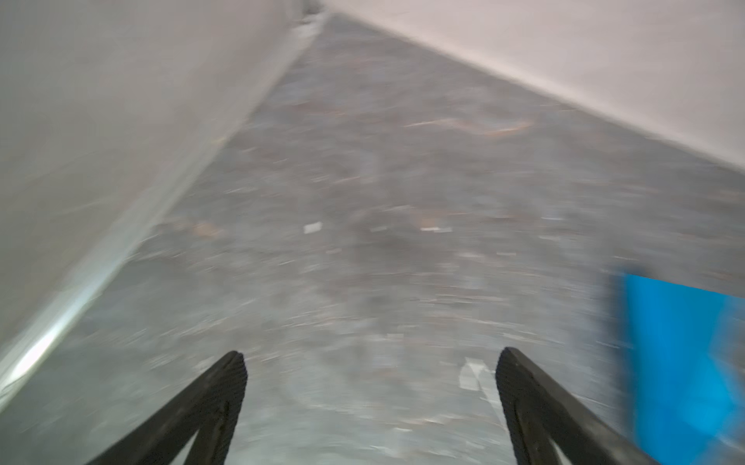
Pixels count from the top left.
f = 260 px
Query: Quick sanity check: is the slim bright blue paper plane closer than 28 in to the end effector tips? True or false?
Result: true
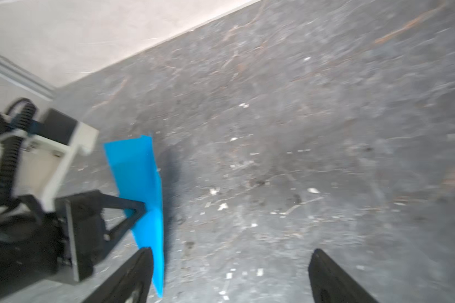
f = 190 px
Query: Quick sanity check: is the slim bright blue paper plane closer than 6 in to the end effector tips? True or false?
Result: false
